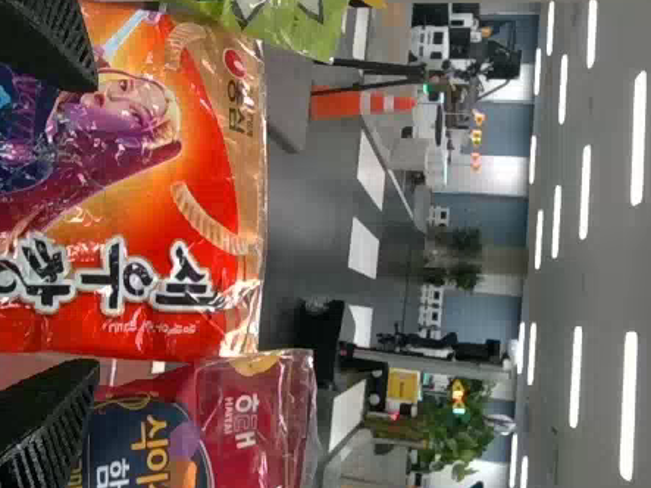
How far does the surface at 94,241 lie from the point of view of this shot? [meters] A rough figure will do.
0.23m.

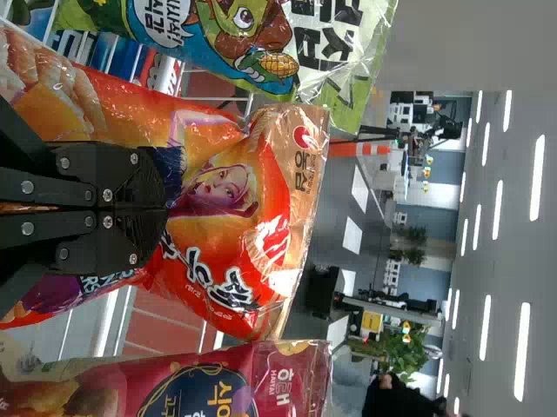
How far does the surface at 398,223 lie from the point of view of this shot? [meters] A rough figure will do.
6.95m.

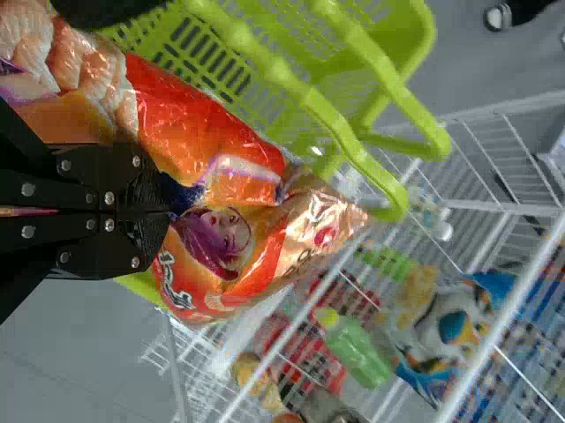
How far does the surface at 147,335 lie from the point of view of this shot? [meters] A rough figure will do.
1.05m.

